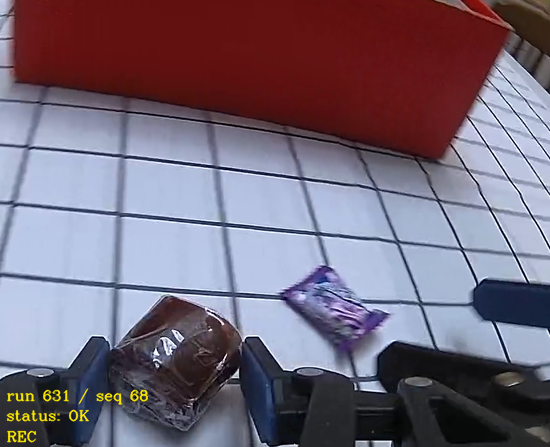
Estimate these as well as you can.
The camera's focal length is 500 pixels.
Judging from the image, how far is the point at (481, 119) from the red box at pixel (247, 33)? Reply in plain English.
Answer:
Somewhere around 26.4cm.
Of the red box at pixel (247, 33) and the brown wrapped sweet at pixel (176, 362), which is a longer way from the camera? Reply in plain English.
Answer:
The red box is farther.
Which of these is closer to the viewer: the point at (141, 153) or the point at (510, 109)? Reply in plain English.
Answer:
The point at (141, 153), I think.
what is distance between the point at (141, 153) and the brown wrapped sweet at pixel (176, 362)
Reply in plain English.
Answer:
Best guess: 13.6cm.
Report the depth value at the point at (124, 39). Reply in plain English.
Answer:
Close to 24.1cm.
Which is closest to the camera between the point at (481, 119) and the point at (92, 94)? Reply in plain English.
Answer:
Closer: the point at (92, 94)
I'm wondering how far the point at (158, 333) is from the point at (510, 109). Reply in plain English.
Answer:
Best guess: 45.7cm.
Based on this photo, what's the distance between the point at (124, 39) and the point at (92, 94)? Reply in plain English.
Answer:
Roughly 4.0cm.
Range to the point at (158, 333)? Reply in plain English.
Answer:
13.9cm, roughly.
